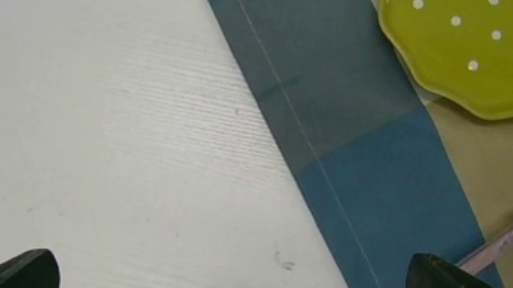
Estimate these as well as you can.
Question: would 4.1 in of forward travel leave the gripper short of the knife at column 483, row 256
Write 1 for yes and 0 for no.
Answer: 1

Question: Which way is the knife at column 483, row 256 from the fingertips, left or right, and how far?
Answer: 0.170 m to the right.

